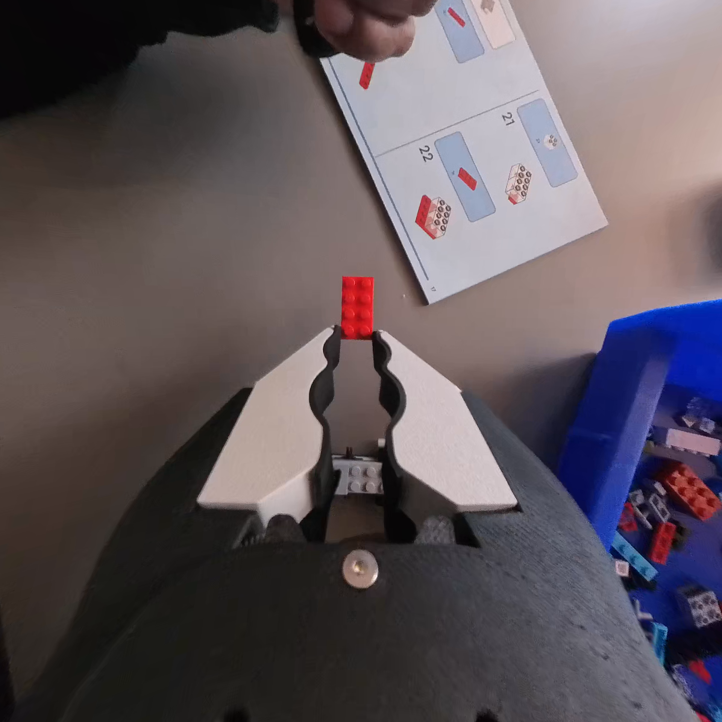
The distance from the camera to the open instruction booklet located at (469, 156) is 18.8 centimetres.
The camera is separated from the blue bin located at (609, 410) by 14.4 centimetres.
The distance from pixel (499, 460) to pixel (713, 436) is 21.2 centimetres.
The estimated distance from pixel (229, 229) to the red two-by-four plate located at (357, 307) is 9.7 centimetres.
